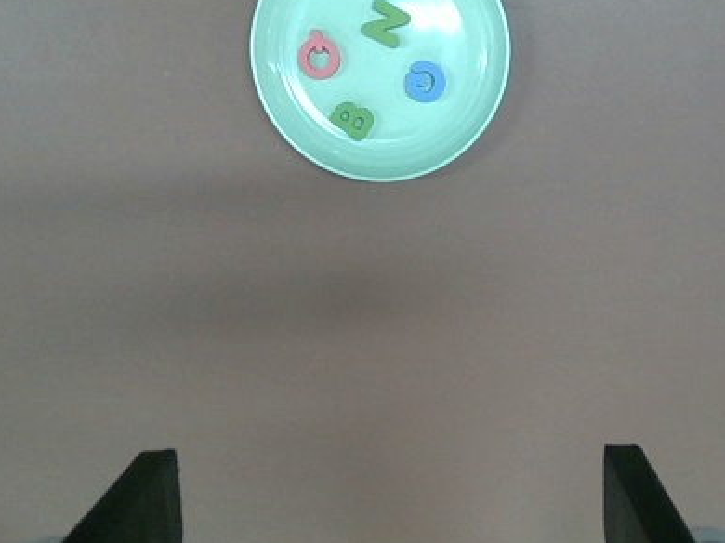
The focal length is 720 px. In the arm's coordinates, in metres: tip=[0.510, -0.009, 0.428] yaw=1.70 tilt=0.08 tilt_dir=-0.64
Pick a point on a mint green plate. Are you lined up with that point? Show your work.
Mint green plate: pixel (380, 41)
Where the gripper would land: (448, 181)
Gap right in the picture ~ -0.054 m
Gap up in the picture ~ 0.113 m
Picture right, in the arm's axes = (cos(yaw), sin(yaw)) = (cos(1.70), sin(1.70)) = (-0.129, 0.992)
Picture up, in the arm's axes = (-sin(yaw), cos(yaw)) = (-0.992, -0.129)
Move = gap right * picture right + gap up * picture up = -0.054 * (-0.129, 0.992) + 0.113 * (-0.992, -0.129) = (-0.105, -0.068) m
Goal = tip + move = (0.510, -0.009) + (-0.105, -0.068) = (0.405, -0.077) m
Length of the move = sqrt((-0.105)**2 + (-0.068)**2) = 0.125 m
Lined up (within 0.02 m)? 0.125 >= 0.02, so no
